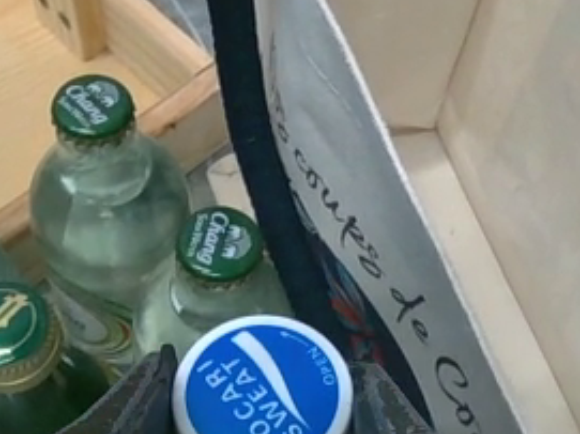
(1) How far does the point at (157, 317) lie from the point of view of this shot?
(a) 29.1 cm
(b) 58.0 cm
Solution: (a)
(2) Which lies at a shorter distance from the camera: the point at (140, 238) or the point at (544, 377)?
(a) the point at (544, 377)
(b) the point at (140, 238)
Solution: (b)
(3) distance from the point at (225, 385) to the point at (544, 377)?
(a) 33.2 cm
(b) 19.9 cm
(c) 55.4 cm
Solution: (a)
(4) Find the depth of the point at (225, 385).
(a) 7.7 cm
(b) 4.5 cm
(c) 13.0 cm
Solution: (c)
(5) quick q: the point at (82, 129) under 40 cm from the cam?
(a) Yes
(b) No
Solution: (a)
(6) Is the point at (497, 169) more distant from the camera than 33 cm?
(a) Yes
(b) No
Solution: (a)
(7) How far does the camera sit from the point at (204, 214)?
(a) 26.4 cm
(b) 18.2 cm
Solution: (a)
(8) Can you measure the point at (204, 214) to the point at (140, 238)?
(a) 6.0 cm
(b) 9.2 cm
Solution: (a)
